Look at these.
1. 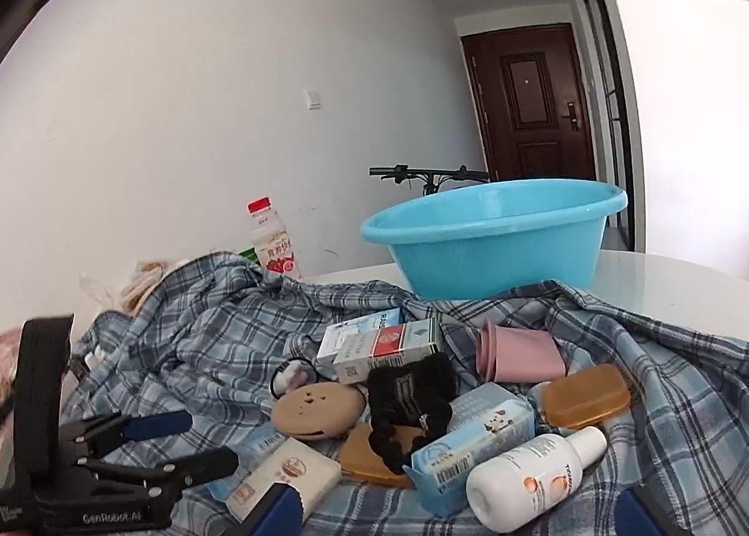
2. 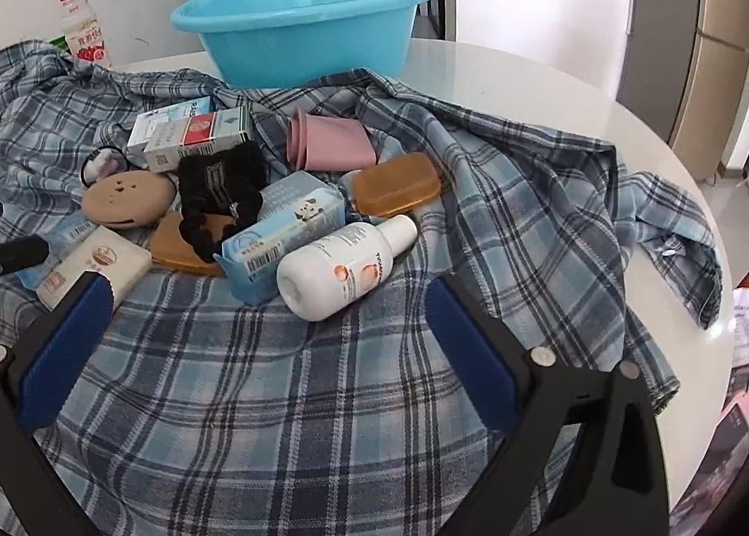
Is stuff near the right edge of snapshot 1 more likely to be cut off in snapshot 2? No.
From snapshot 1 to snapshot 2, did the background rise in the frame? Yes.
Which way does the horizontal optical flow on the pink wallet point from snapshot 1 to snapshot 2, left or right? Left.
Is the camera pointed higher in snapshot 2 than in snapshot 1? No.
